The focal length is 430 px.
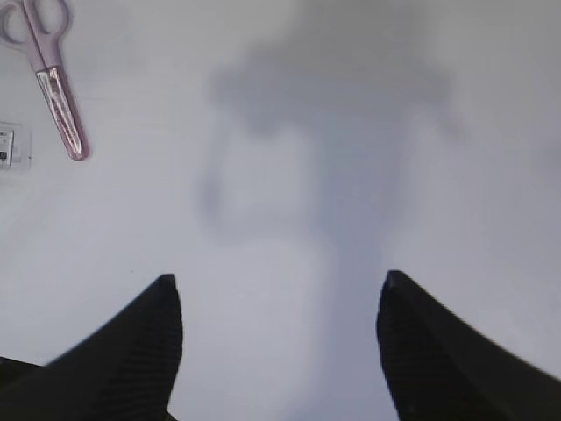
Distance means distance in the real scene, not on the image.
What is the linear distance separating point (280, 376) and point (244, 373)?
0.029m

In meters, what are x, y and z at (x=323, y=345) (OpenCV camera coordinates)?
(0.031, 0.116, 0.333)

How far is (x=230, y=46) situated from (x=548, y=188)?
25.6 centimetres

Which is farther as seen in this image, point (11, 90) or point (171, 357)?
point (11, 90)

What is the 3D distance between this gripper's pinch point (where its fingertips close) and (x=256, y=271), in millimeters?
211

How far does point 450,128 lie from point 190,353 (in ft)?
0.854

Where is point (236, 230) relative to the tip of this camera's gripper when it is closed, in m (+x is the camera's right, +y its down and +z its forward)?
(-0.034, 0.002, 0.205)

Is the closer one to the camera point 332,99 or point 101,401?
point 101,401

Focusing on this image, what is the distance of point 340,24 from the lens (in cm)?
31.3

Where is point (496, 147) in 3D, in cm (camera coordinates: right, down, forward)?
(15.7, -3.4, 31.8)

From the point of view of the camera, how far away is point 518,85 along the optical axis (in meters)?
0.314

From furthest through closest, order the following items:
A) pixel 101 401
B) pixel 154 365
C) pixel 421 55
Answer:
pixel 421 55 → pixel 154 365 → pixel 101 401

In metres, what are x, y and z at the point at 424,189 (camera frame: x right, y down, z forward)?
(0.106, -0.003, 0.322)

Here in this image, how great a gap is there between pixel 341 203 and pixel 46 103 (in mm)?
230

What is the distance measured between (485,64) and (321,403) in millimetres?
283

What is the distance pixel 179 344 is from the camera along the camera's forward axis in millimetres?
116

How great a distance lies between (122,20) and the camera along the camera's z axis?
0.314 metres

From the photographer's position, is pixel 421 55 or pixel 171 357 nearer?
pixel 171 357

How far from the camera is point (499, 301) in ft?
1.075

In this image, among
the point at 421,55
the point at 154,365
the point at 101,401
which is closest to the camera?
the point at 101,401

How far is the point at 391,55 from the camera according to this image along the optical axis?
0.314 m

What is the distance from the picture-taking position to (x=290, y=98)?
1.042ft

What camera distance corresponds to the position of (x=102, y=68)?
1.042 ft

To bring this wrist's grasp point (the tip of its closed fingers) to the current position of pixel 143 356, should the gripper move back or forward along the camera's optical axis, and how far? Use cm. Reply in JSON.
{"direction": "back", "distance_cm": 3.2}

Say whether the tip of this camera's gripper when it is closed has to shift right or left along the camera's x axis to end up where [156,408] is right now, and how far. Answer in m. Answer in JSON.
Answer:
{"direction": "left", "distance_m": 0.027}

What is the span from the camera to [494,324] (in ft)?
1.080
